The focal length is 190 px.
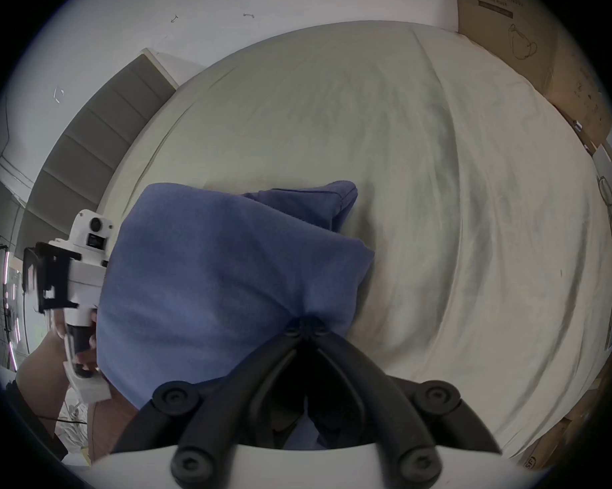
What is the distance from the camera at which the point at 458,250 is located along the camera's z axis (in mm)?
91

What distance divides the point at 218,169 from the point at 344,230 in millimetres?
145

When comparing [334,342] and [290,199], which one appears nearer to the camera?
[334,342]

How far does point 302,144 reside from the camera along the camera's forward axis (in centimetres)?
15.0

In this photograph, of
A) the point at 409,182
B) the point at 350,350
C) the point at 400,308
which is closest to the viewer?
the point at 350,350

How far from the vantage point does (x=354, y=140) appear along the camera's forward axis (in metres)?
0.135

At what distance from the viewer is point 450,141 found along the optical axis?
0.112 metres

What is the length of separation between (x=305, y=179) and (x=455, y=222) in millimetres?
110

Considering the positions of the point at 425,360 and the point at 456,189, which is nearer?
the point at 425,360

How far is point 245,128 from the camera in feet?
0.609

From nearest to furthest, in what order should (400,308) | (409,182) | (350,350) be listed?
(350,350)
(400,308)
(409,182)

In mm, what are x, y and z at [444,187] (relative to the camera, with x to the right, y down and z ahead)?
(95, -39, 104)

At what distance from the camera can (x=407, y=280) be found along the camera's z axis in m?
0.096

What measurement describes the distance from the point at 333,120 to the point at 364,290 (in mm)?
150

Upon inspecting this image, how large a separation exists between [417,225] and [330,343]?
0.084m

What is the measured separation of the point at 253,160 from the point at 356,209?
0.107 meters

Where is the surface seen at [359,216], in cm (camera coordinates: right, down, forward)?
(3.3, -1.7, 11.5)

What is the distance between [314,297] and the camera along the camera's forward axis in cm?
10.1

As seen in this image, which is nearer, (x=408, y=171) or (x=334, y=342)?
(x=334, y=342)

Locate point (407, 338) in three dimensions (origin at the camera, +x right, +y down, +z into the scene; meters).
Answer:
(0.055, 0.052, 0.086)

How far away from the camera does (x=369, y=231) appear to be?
110 millimetres

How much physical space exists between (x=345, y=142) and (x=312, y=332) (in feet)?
0.457

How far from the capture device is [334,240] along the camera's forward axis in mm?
103
